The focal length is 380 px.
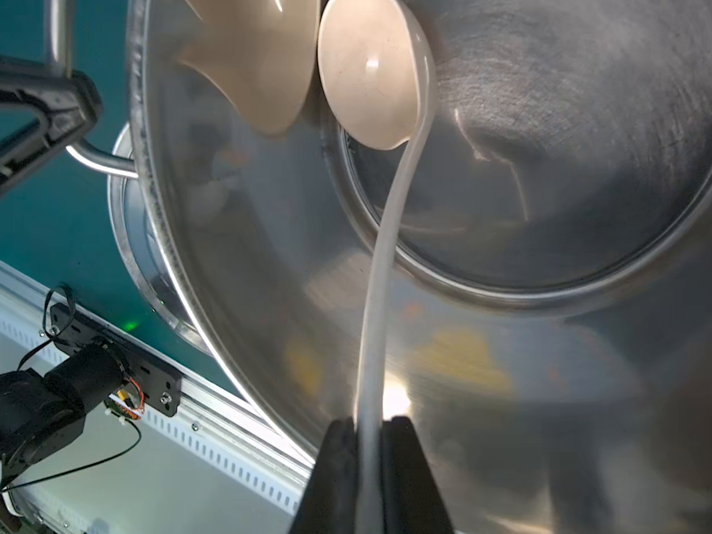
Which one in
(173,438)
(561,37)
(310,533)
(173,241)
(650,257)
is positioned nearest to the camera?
(310,533)

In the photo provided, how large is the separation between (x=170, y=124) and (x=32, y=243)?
1.535 ft

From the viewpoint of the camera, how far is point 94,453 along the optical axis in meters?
0.619

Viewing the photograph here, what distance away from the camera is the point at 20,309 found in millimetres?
540

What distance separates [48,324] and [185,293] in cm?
51.7

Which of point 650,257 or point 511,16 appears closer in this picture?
point 511,16

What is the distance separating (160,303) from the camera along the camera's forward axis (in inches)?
16.96

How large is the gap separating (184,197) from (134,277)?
1.075 feet

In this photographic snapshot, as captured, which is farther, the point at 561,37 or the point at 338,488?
the point at 561,37

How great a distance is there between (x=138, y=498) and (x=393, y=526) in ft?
2.341

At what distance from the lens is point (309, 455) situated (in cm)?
15.9

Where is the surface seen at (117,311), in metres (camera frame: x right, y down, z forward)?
(-0.287, 0.047, 0.467)

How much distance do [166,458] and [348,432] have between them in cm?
56.6

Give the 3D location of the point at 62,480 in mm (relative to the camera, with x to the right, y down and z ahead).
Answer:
(-510, 342, 697)

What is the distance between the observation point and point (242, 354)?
16.7 cm

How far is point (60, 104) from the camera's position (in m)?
0.122

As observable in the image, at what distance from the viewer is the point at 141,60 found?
122mm

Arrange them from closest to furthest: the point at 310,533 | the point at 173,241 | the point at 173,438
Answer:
the point at 310,533, the point at 173,241, the point at 173,438

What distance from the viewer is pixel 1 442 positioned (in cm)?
37.6

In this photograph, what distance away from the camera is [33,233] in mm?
465

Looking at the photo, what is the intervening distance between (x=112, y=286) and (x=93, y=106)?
38.3 centimetres

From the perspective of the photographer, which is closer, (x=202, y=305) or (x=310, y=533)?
(x=310, y=533)

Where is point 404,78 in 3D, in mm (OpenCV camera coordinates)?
(25, -90, 188)
